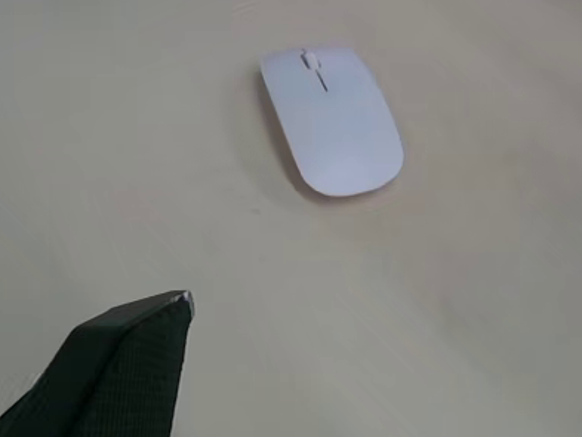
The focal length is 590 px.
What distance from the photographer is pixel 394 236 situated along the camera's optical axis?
26.0cm

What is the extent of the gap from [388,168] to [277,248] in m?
0.068

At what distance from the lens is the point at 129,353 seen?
0.248 feet

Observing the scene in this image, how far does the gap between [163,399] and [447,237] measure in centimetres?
19.2

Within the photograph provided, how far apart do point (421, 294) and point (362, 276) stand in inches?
1.03

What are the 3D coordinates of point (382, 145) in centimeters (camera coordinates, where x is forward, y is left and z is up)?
(29.0, -4.6, 3.6)

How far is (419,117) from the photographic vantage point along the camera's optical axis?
0.306 meters

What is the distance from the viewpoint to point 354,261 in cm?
25.3

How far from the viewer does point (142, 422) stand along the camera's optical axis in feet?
0.255

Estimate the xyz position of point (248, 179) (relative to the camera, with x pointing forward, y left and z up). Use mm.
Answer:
(288, 20, 18)

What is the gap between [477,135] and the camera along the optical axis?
29.6cm

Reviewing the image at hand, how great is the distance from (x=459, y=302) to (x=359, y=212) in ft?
0.209

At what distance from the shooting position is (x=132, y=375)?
76 mm

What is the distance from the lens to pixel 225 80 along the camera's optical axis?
0.335 m

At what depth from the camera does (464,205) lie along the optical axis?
0.268 meters

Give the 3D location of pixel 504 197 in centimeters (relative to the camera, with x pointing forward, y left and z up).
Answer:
(26.9, -10.0, 1.0)

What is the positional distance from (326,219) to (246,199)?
0.040 metres

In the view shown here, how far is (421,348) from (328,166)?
0.341 feet
